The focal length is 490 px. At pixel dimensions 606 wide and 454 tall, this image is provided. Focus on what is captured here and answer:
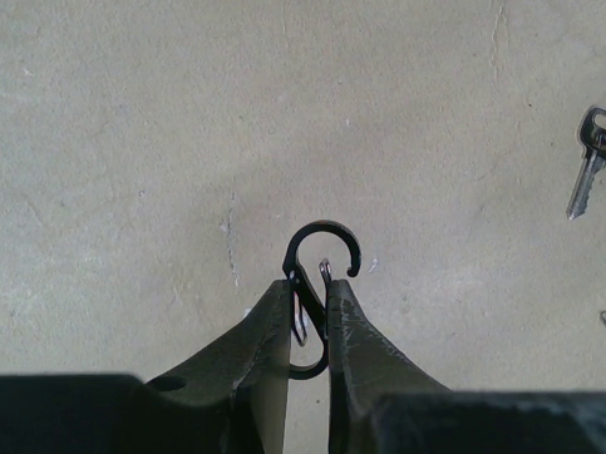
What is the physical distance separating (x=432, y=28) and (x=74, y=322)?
180 mm

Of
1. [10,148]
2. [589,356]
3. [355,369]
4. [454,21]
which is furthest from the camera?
[589,356]

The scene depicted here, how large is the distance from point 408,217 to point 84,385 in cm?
17.6

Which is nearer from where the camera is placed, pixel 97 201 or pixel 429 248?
pixel 97 201

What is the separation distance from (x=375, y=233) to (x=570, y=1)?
137 mm

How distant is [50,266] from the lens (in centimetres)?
18.1

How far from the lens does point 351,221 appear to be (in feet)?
0.649

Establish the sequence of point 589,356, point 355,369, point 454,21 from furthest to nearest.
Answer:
point 589,356
point 454,21
point 355,369

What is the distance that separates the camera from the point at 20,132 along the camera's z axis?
6.88 inches

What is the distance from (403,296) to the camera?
8.05 inches

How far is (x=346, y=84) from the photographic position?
0.631 ft

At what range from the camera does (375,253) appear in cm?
20.1

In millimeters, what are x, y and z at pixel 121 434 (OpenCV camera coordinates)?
(-13, 14, 35)

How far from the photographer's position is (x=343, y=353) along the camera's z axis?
0.295ft

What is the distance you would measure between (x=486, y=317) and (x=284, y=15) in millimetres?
153

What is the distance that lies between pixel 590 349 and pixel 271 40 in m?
0.201

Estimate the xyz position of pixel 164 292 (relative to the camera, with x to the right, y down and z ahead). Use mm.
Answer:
(-51, 25, 188)

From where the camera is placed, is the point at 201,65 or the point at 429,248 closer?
the point at 201,65

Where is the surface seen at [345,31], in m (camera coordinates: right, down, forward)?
(0.017, -0.077, 0.190)

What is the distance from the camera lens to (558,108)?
0.686 feet

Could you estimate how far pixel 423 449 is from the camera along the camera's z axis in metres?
0.031

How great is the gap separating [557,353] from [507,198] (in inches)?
3.06
